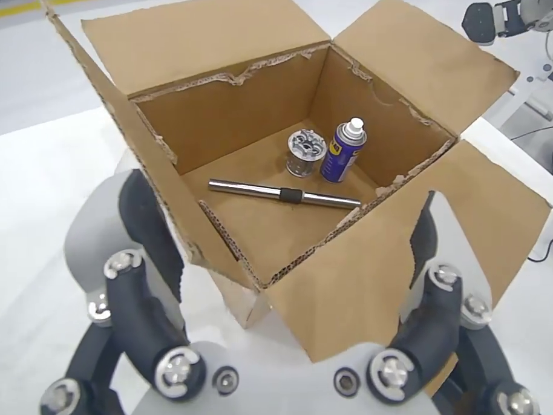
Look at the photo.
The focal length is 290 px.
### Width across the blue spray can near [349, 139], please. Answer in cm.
4.3 centimetres

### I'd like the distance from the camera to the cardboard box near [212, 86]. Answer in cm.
35.3 centimetres

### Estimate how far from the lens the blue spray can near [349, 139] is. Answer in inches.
15.5 inches

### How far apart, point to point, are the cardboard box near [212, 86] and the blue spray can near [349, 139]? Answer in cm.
19.2 centimetres

